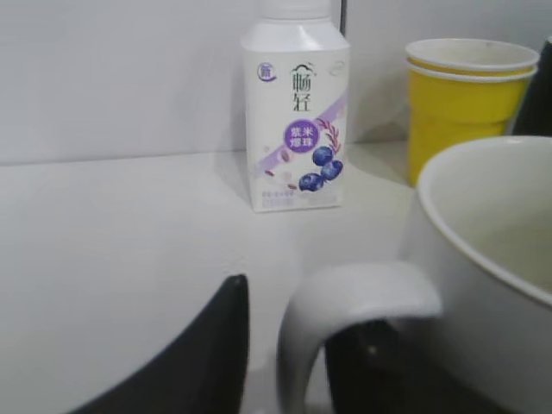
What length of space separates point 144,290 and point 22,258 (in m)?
0.07

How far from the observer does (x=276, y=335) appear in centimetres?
16.7

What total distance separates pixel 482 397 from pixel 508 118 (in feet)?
0.70

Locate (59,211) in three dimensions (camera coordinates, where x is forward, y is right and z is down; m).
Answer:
(0.248, -0.126, 0.011)

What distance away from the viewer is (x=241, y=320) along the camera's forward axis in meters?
0.10

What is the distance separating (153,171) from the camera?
29.3 cm

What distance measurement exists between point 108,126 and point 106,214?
0.274 feet

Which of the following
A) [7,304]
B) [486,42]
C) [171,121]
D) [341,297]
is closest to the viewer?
[341,297]

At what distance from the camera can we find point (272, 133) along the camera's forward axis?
22.5 cm

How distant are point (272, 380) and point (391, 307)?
0.07 m

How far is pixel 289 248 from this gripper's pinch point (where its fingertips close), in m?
0.10

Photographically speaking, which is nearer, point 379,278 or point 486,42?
point 379,278

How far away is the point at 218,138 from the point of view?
318 mm

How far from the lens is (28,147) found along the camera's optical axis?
0.30 m

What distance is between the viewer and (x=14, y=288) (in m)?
0.19

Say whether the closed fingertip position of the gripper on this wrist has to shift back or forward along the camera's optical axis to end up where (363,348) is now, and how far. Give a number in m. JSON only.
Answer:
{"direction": "back", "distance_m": 0.039}

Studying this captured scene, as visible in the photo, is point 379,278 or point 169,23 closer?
point 379,278

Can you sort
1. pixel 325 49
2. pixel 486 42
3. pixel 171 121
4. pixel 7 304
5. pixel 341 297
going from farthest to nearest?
1. pixel 171 121
2. pixel 486 42
3. pixel 325 49
4. pixel 7 304
5. pixel 341 297

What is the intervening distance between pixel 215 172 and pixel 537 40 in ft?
0.88

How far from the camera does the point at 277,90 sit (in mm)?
215

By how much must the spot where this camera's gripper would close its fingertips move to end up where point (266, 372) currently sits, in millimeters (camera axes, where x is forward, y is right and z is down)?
(33, -6, 29)

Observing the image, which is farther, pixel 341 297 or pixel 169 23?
pixel 169 23

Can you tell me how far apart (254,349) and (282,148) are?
108 millimetres

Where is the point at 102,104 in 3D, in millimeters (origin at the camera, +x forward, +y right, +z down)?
(293, -119, -60)

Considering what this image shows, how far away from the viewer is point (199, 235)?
227 mm

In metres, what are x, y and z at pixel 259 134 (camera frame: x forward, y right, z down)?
(0.227, -0.009, -0.031)

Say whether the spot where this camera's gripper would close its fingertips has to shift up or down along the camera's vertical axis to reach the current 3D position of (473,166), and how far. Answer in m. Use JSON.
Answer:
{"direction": "up", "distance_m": 0.043}
